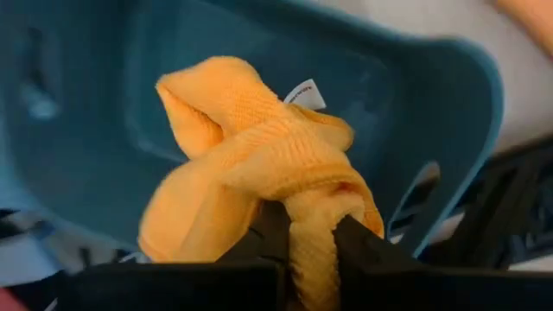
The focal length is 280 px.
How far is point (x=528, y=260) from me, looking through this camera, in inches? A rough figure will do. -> approximately 7 inches
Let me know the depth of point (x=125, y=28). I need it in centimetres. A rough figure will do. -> approximately 17 centimetres
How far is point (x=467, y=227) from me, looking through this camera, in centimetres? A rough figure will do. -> approximately 17 centimetres
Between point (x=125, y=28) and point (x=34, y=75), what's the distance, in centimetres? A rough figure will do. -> approximately 6 centimetres
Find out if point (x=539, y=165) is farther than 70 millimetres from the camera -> yes
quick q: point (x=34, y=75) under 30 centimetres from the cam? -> yes
